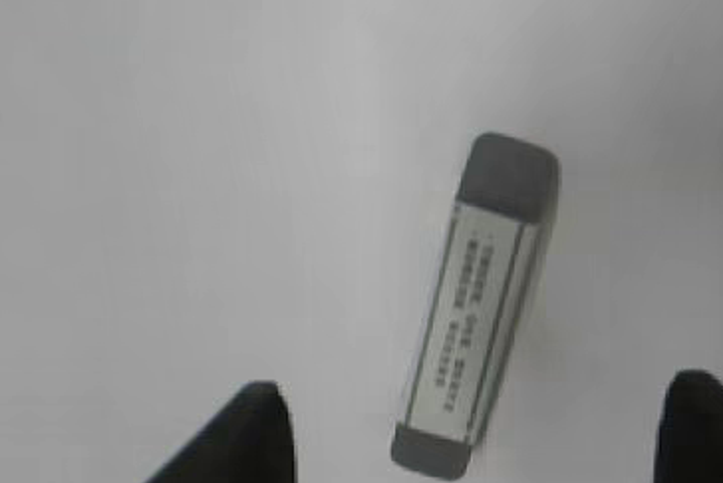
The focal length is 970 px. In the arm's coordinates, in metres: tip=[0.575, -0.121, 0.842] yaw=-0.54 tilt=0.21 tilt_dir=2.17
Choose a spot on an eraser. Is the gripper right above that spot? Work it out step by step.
Eraser: pixel (511, 177)
Going straight down, the gripper lands at: (532, 285)
Error right in the picture ≈ -0.005 m
Error up in the picture ≈ 0.019 m
Picture right, in the arm's axes = (cos(yaw), sin(yaw)) = (cos(-0.54), sin(-0.54)) = (0.858, -0.514)
Picture up, in the arm's axes = (-sin(yaw), cos(yaw)) = (0.514, 0.858)
Move = error right * picture right + error up * picture up = -0.005 * (0.858, -0.514) + 0.019 * (0.514, 0.858) = (0.005, 0.019) m
Goal = tip + move = (0.575, -0.121) + (0.005, 0.019) = (0.580, -0.102) m
Length of the move = sqrt(0.005^2 + 0.019^2) = 0.01965 m
Lined up (within 0.02 m)? 0.01965 < 0.02, so yes
